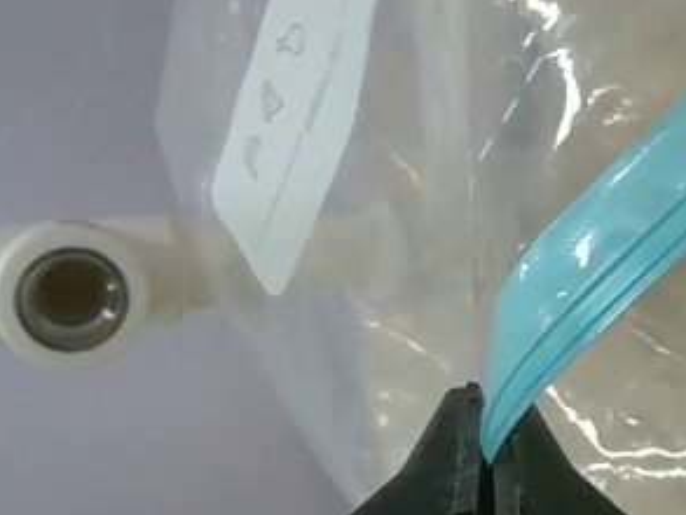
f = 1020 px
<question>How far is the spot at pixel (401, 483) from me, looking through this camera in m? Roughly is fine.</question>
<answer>0.11 m from the camera.</answer>
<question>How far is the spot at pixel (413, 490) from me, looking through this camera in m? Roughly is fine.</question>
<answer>0.10 m from the camera.</answer>
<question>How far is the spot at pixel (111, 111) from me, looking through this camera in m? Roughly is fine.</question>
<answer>0.53 m from the camera.</answer>
